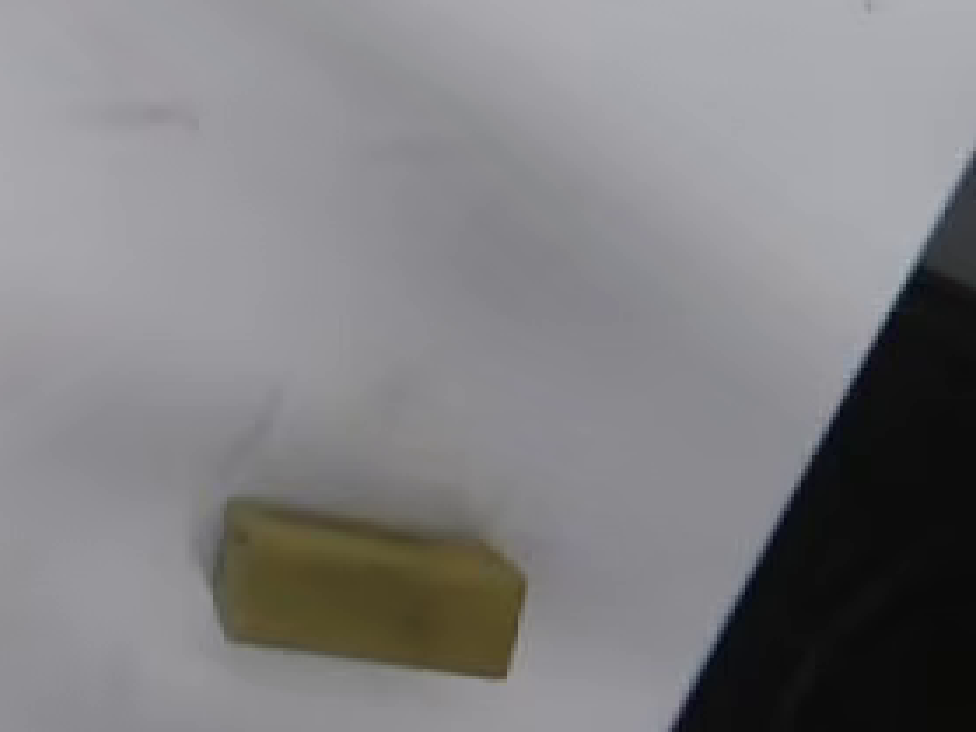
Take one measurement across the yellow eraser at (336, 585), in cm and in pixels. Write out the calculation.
Actual size ≈ 3.5 cm
Edge pixels: (211, 563), (517, 618)
Size in pixels = √((517 - 211)² + (618 - 563)²) = 311 px
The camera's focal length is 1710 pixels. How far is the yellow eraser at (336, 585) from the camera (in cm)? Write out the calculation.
Depth = focal length × actual size / size in pixels = 1710 × 3.5 / 311 = 19.2 cm
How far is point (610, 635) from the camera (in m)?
0.21
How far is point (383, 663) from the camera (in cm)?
18.9
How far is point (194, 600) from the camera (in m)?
0.20
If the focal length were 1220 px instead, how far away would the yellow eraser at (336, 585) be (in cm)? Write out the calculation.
Depth = focal length × actual size / size in pixels = 1220 × 3.5 / 311 = 13.7 cm
